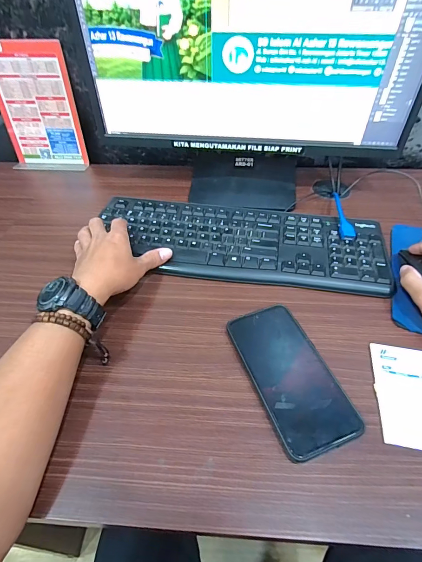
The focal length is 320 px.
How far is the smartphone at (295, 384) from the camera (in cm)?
34.6
